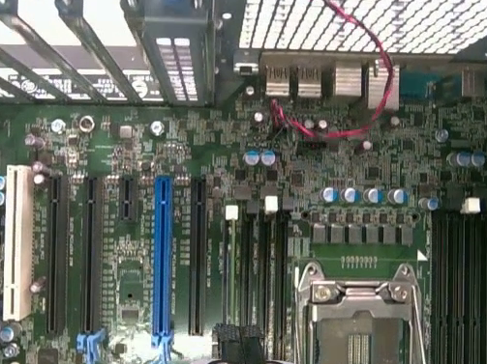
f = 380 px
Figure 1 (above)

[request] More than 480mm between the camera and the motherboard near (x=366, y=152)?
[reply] No
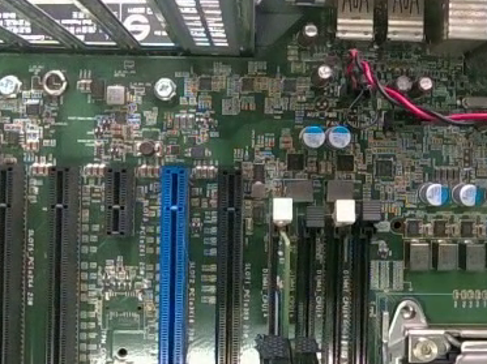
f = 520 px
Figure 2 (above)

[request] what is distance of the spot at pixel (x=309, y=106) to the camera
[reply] Estimated at 194mm.
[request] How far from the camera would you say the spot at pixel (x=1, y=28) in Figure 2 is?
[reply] About 169mm.
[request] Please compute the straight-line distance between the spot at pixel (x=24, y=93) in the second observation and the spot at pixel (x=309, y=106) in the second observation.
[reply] About 109mm, straight-line.
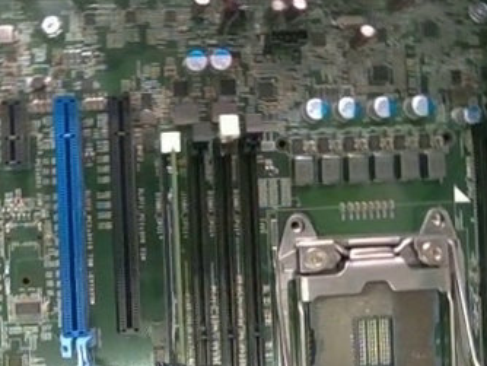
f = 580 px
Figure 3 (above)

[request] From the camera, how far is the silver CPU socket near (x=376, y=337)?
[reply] About 235mm.
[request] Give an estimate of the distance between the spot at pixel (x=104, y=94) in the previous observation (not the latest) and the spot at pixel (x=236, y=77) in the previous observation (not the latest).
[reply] Close to 50mm.
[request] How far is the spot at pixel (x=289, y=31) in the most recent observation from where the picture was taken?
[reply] Roughly 222mm from the viewpoint.
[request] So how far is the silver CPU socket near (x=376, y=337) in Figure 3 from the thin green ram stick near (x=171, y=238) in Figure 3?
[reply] Around 90mm.
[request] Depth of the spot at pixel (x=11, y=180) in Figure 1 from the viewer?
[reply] 202mm.
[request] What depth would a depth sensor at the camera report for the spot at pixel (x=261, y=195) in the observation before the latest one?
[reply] Around 194mm.
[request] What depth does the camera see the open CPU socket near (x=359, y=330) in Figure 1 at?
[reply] I'd estimate 225mm.
